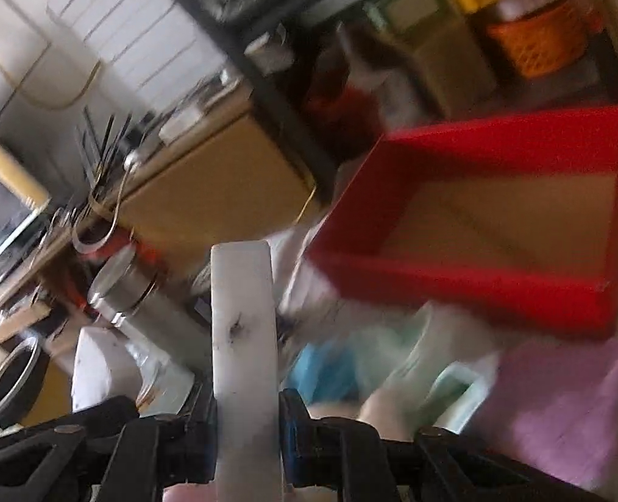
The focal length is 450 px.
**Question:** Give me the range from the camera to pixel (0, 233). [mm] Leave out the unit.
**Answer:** 1331

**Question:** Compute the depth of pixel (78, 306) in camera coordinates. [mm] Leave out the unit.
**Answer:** 1202

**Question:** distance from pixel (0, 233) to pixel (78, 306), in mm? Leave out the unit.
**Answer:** 485

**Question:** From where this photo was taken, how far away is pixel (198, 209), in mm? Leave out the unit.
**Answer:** 926

